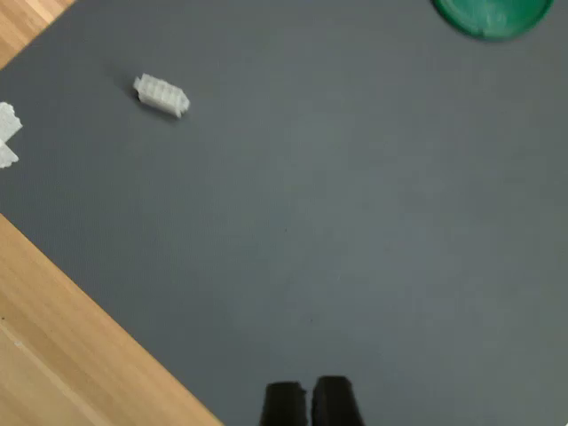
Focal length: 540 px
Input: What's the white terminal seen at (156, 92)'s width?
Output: Around 0.015 metres.
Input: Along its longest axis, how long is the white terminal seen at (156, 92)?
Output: Around 0.032 metres.
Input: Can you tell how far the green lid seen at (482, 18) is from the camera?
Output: Around 0.351 metres.
